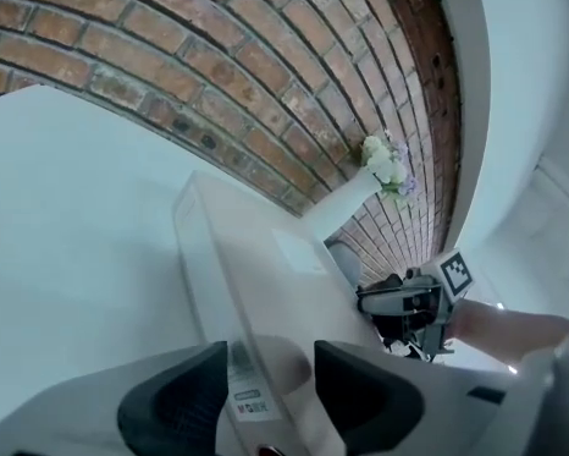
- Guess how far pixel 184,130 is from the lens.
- 314 millimeters
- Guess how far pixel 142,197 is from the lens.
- 176 millimeters
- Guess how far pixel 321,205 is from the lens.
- 499 millimeters
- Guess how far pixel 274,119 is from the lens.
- 365 millimeters
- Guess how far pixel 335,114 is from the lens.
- 400 millimeters
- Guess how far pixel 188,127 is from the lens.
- 313 millimeters
